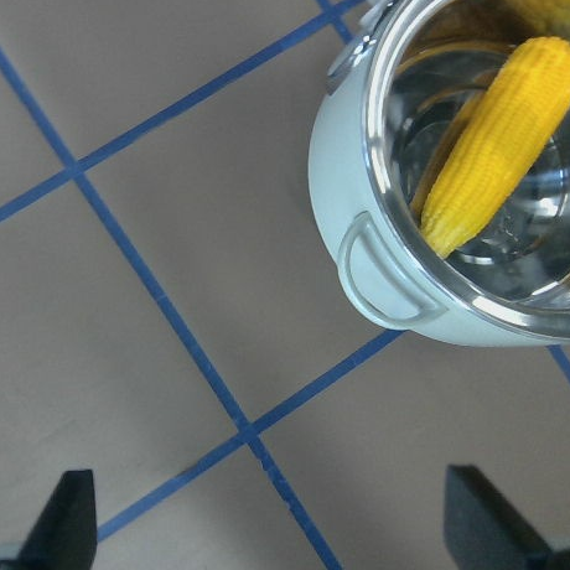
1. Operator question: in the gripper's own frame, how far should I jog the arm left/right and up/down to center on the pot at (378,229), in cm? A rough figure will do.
7 centimetres to the right, 7 centimetres up
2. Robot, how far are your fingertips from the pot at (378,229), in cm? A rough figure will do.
18 centimetres
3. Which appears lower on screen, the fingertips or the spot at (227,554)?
the spot at (227,554)
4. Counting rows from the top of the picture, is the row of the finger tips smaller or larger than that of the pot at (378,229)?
larger
